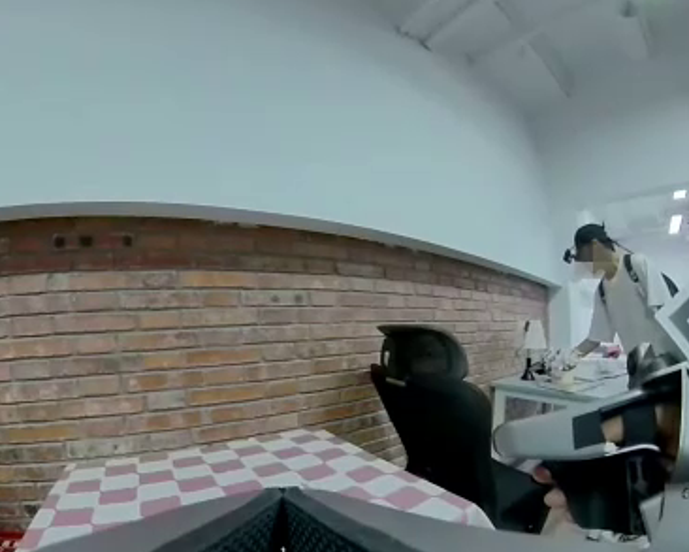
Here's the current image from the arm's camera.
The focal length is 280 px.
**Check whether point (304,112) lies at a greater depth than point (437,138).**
no

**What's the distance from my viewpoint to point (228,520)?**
~6.0 cm

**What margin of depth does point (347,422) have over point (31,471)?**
~63.3 cm

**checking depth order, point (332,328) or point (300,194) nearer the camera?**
point (300,194)

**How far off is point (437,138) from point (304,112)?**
~79.2 cm

